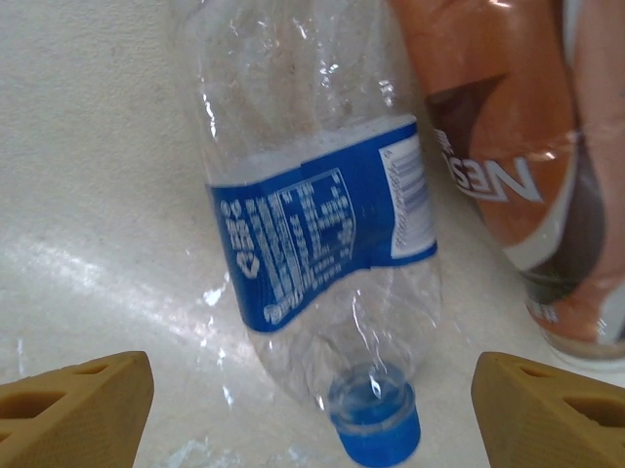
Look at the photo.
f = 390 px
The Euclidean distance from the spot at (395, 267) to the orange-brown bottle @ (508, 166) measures 0.041m.
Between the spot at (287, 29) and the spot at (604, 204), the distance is 0.103m.
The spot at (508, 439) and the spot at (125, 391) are 0.081m apart.
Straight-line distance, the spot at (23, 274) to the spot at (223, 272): 0.073m.
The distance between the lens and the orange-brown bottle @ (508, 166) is 0.092m.
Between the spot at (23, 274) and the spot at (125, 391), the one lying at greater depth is the spot at (23, 274).
